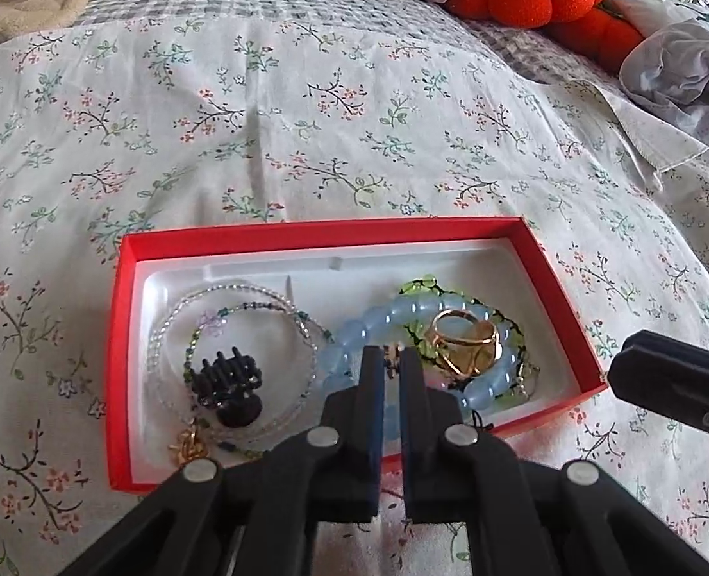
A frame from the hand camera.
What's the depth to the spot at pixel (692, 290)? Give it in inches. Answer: 10.3
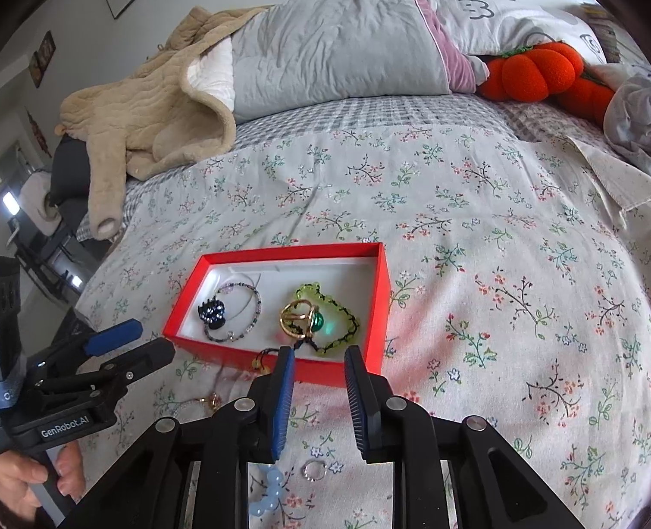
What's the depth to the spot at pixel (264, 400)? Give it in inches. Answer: 3.0
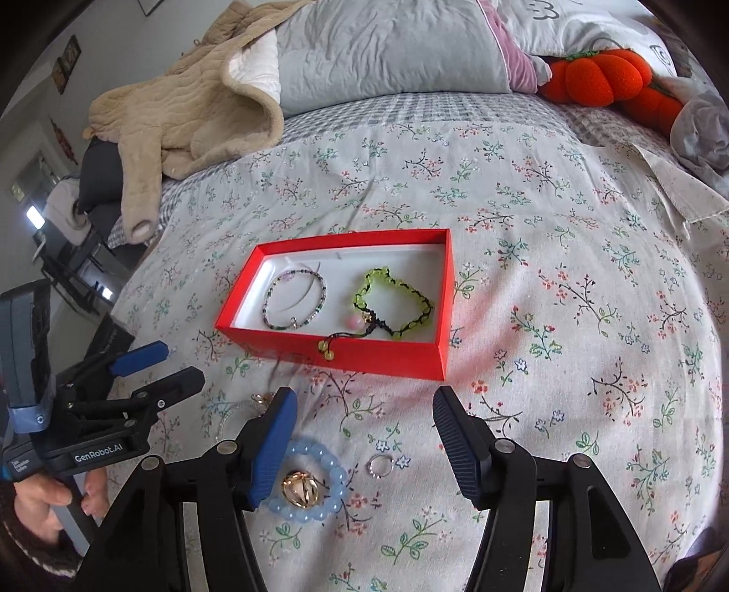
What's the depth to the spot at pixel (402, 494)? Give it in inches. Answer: 6.1
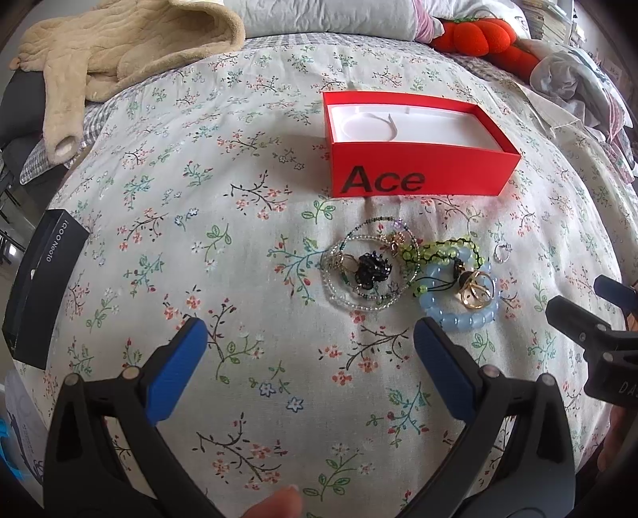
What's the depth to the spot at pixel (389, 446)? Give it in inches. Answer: 4.1
